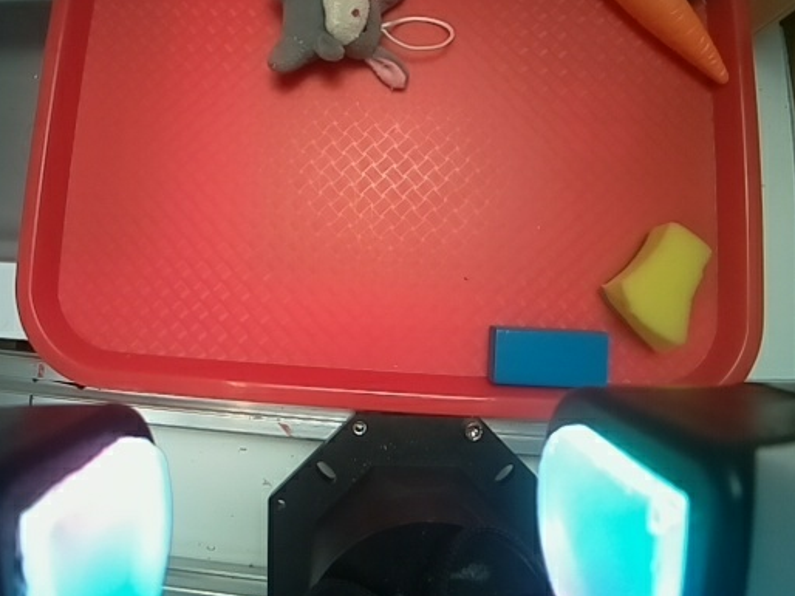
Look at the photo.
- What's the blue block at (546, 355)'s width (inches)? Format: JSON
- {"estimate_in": 1.3}
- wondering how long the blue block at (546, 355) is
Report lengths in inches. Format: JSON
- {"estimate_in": 2.7}
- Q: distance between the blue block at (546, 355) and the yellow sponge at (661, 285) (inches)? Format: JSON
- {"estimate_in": 2.9}
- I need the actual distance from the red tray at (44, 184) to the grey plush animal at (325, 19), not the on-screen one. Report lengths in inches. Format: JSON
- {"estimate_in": 7.8}
